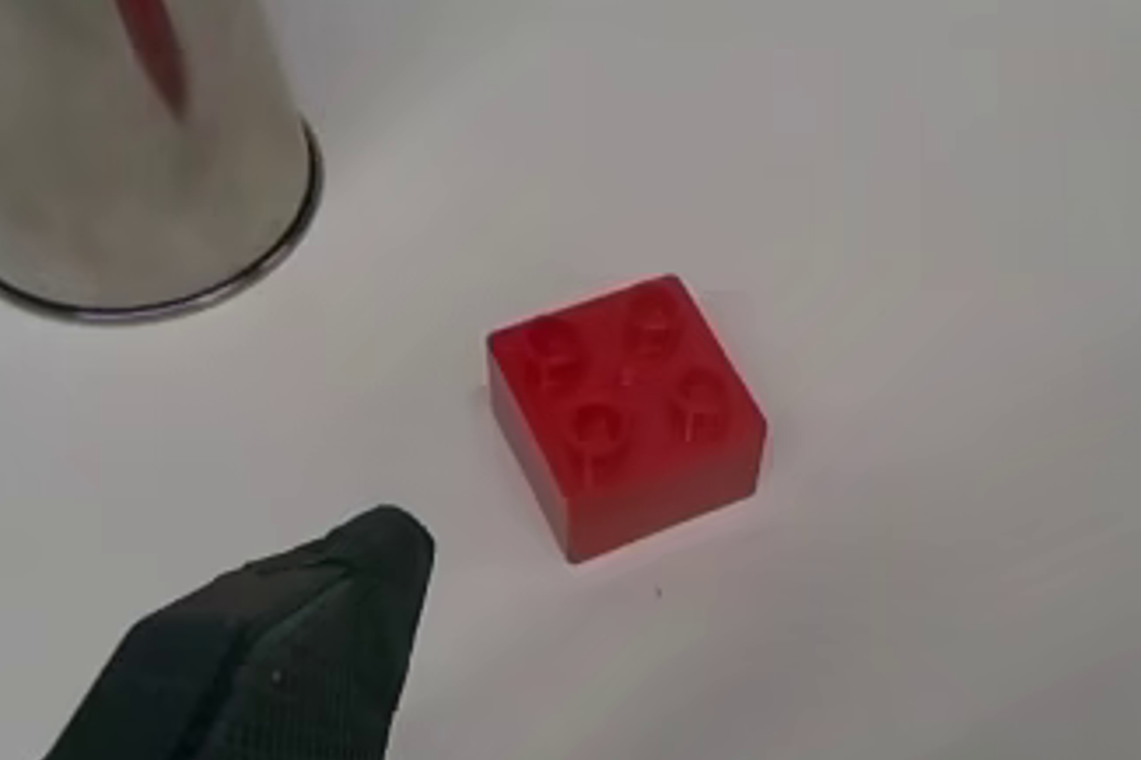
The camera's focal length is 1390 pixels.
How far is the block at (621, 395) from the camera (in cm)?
20.4
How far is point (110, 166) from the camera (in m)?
0.200
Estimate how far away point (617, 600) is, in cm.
19.6
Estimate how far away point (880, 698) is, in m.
0.190
